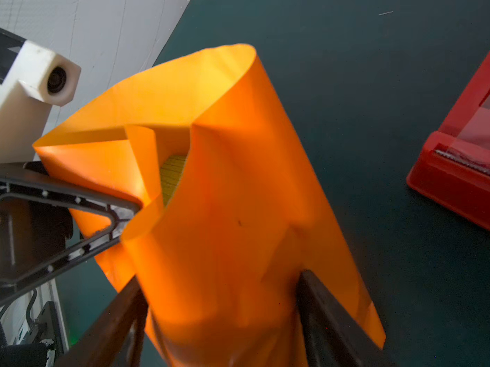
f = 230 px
From the end effector fingertips to the red tape dispenser it is 147 millimeters.
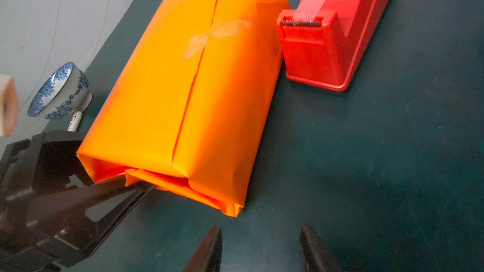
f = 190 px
From the end effector fingertips to the red tape dispenser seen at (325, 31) it is 125 millimeters.
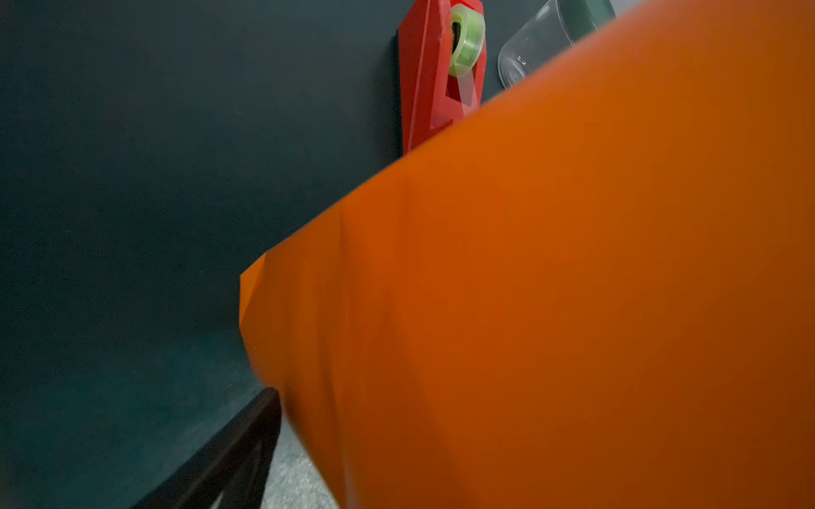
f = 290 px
From the end effector fingertips to the red tape dispenser it is 245 millimeters.
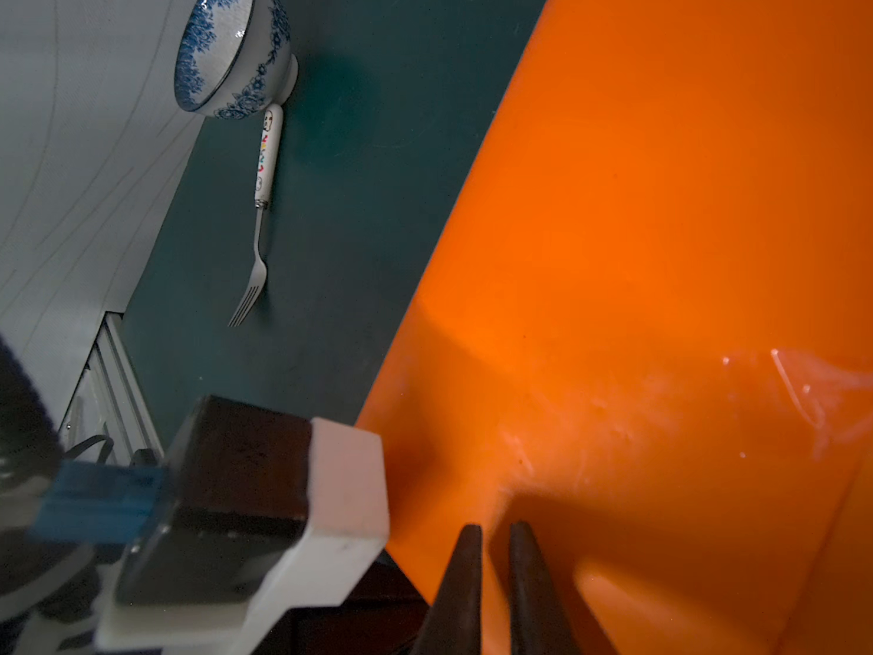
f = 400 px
From the end effector fingertips to the fork seen at (273, 117) it is 369 millimeters.
